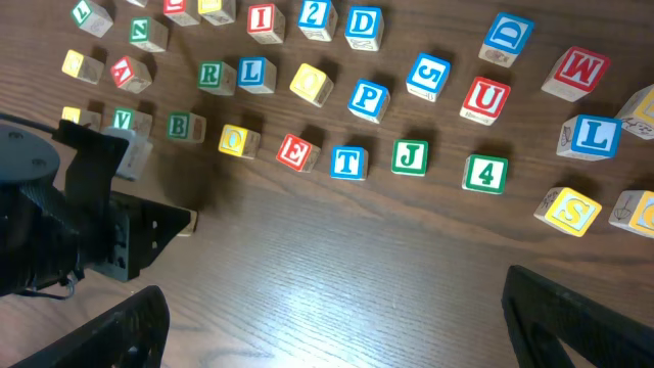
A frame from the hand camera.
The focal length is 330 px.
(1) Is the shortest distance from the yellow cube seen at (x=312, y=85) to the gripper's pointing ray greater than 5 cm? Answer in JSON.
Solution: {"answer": false}
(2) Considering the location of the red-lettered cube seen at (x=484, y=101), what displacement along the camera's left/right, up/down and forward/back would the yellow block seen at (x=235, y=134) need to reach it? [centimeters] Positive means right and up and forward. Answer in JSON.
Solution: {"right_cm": 23.1, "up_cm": 1.8, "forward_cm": -6.9}
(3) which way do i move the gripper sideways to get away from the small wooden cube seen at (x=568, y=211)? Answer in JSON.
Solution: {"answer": "left"}
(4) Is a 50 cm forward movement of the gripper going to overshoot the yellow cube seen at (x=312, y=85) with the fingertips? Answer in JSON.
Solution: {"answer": true}
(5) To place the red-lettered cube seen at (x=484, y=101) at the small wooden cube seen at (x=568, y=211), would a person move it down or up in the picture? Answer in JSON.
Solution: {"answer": "down"}
